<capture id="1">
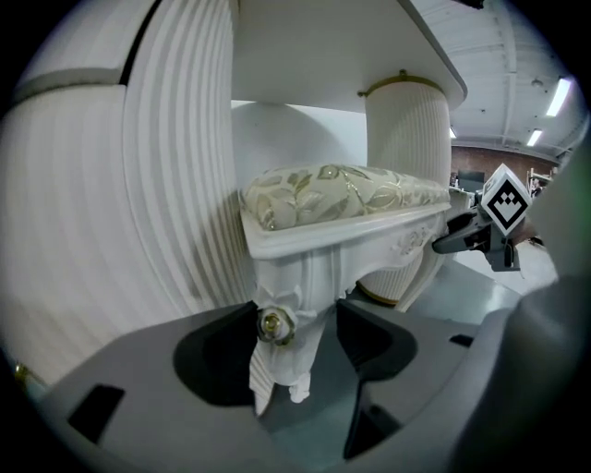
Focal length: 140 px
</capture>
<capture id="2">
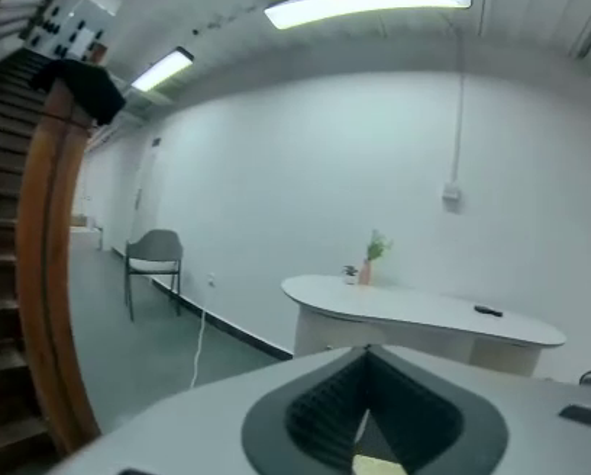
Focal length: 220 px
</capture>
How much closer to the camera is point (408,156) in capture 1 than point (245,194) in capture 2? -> 1495 mm
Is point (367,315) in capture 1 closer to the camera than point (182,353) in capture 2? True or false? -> true
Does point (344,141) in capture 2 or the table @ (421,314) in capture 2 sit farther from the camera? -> point (344,141) in capture 2
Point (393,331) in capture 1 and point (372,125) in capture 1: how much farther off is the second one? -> around 271 mm
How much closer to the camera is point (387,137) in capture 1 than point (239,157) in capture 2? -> 1550 mm
